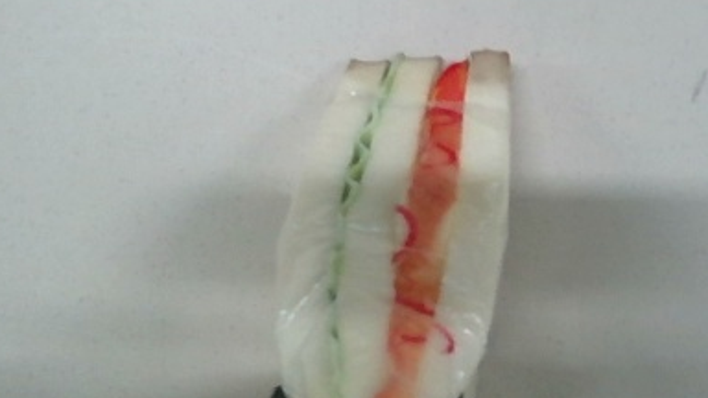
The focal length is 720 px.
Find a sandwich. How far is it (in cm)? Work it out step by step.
Pixel: (391, 279)
Edges: (277, 335), (485, 343)
Apparent size = sqrt((485 - 277)^2 + (343 - 335)^2) = 208 px
Physical size ≈ 4.3 cm
Distance = focal length * physical size / apparent size = 720 * 4.3 / 208 = 14.9 cm
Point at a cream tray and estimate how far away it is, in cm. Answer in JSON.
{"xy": [50, 113], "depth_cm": 20.3}
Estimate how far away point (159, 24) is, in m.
0.201
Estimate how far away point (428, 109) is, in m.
0.162
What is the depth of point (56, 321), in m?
0.211
